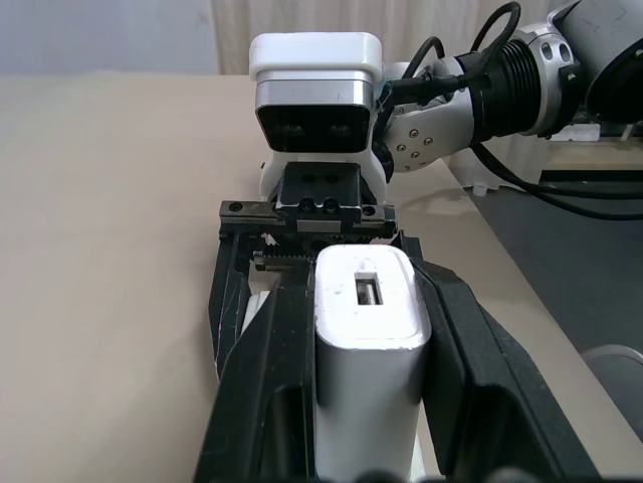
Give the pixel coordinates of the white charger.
column 364, row 332
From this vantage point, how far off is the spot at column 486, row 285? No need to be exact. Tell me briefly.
Somewhere near 0.22 m.
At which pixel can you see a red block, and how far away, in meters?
There isn't a red block in this view.
